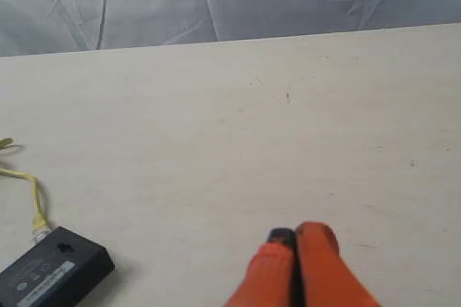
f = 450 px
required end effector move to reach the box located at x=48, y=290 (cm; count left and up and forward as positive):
16.7, -13.3, 16.0
